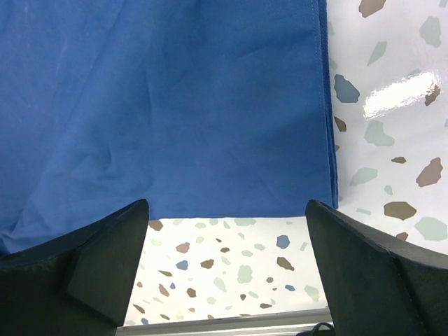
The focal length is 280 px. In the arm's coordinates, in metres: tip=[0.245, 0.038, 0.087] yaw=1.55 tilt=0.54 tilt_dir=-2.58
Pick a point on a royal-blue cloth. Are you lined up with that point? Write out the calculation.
Royal-blue cloth: pixel (189, 106)
Spot straight below the gripper: (257, 158)
Gap right in the image ≈ -0.052 m
Gap up in the image ≈ 0.038 m
Image right, in the arm's axes = (cos(yaw), sin(yaw)) = (cos(1.55), sin(1.55)) = (0.021, 1.000)
Image up, in the arm's axes = (-sin(yaw), cos(yaw)) = (-1.000, 0.021)
Move = gap right × image right + gap up × image up = -0.052 × (0.021, 1.000) + 0.038 × (-1.000, 0.021) = (-0.039, -0.051) m
Goal = tip + move = (0.245, 0.038) + (-0.039, -0.051) = (0.206, -0.013) m
Distance to move = √((-0.039)² + (-0.051)²) = 0.064 m
Lined up (within 0.02 m)? 0.064 ≥ 0.02, so no
